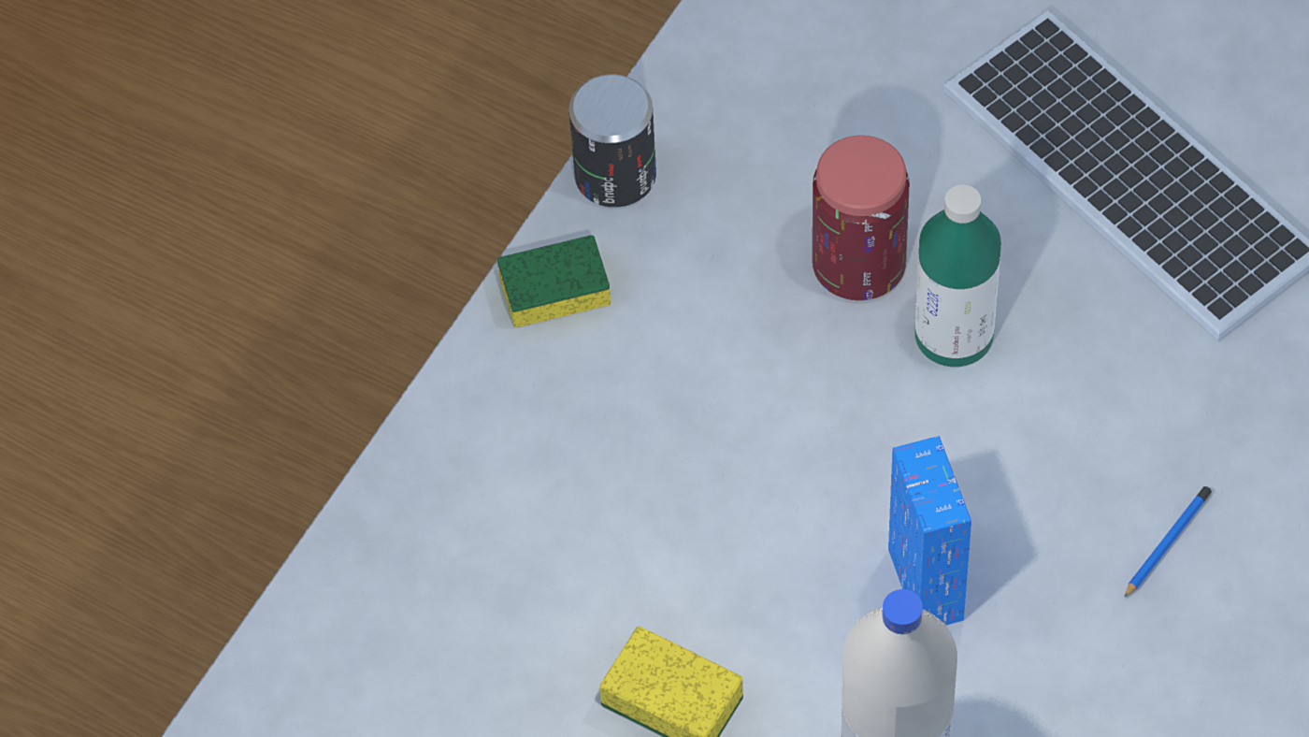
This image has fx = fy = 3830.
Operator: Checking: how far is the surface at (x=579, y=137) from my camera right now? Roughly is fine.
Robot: About 337 cm.
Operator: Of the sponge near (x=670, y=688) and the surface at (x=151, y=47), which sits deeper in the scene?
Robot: The surface at (x=151, y=47).
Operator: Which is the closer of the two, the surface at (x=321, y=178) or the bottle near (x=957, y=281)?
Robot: The bottle near (x=957, y=281).
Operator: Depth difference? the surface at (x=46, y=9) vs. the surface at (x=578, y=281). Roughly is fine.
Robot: About 107 cm.
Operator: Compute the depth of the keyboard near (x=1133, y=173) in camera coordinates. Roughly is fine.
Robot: About 343 cm.
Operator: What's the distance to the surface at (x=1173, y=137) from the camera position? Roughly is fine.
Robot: About 345 cm.
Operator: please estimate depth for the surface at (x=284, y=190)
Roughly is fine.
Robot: About 430 cm.
